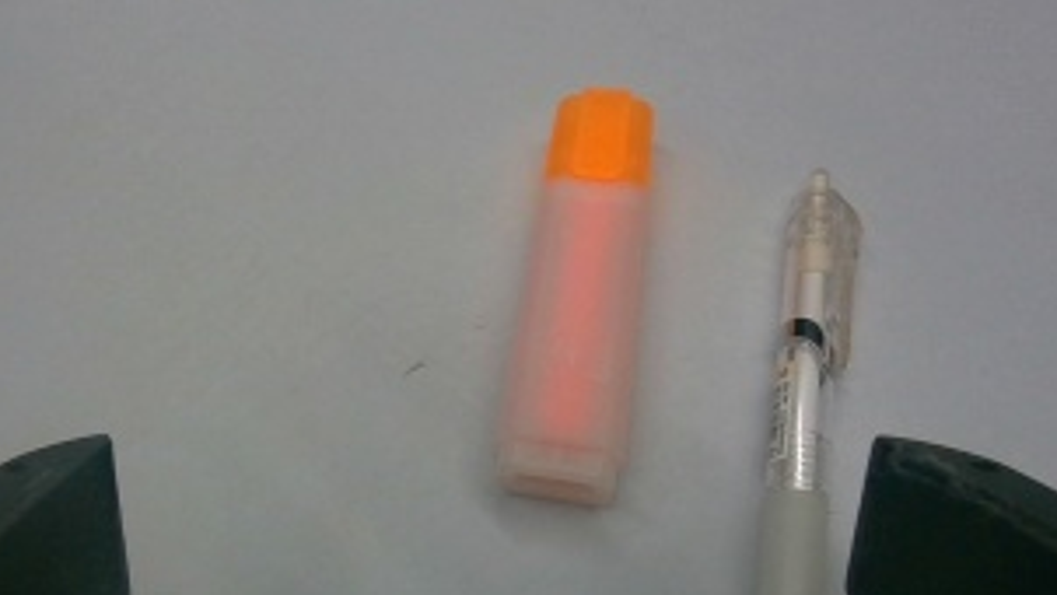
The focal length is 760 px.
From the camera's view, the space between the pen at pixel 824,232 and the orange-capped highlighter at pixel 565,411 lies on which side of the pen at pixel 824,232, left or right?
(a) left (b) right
a
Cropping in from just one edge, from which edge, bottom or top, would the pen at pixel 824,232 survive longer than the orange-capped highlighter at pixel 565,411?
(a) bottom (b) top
a
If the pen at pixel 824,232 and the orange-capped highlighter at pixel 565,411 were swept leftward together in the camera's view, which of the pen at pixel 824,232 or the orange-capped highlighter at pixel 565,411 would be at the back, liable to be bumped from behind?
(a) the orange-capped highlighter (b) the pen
b
